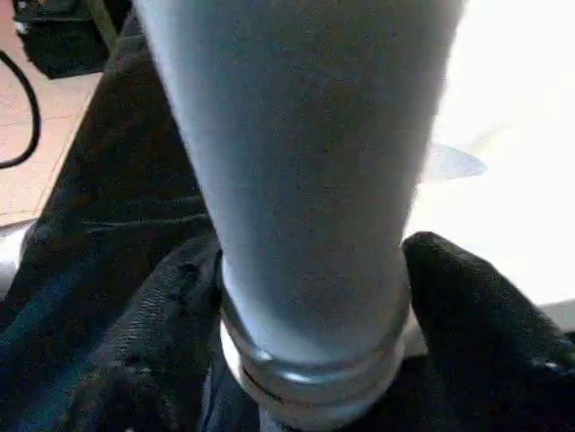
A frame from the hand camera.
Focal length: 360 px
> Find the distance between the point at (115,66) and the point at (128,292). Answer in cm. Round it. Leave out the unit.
21
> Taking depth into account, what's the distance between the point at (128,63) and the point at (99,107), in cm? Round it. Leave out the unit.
6
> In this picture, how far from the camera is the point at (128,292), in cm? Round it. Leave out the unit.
16
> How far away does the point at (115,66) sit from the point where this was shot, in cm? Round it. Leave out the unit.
28
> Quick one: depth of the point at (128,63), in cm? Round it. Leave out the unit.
28
